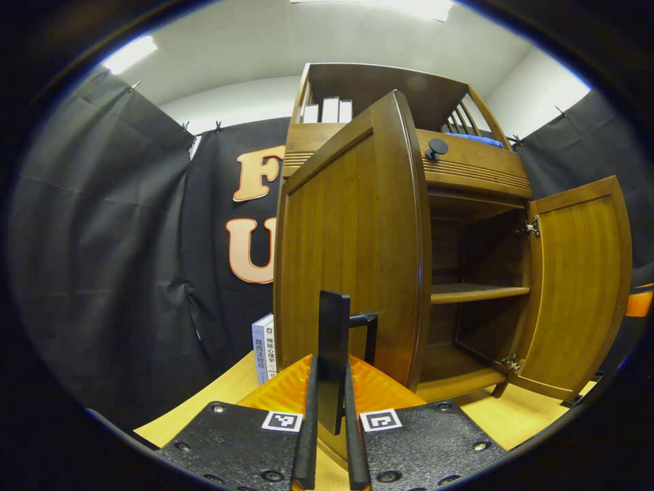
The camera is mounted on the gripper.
Please report the distance between the lens and point x=254, y=159. Measure in cm. Use a full sentence. -> The z-distance from the camera to point x=254, y=159 is 93.6 centimeters.
Depth estimate for point x=296, y=84, please. Measure in cm. Use a full sentence. -> The range from the camera to point x=296, y=84 is 121.8 centimeters.
How much is the distance from point x=365, y=259 to point x=366, y=97? Measure in cm. Use a full sentence. -> From point x=365, y=259 to point x=366, y=97 it is 81.9 centimeters.
Give the depth of point x=435, y=164 relative to the camera. Measure in cm. Use a full sentence. -> Point x=435, y=164 is at a depth of 35.4 centimeters.
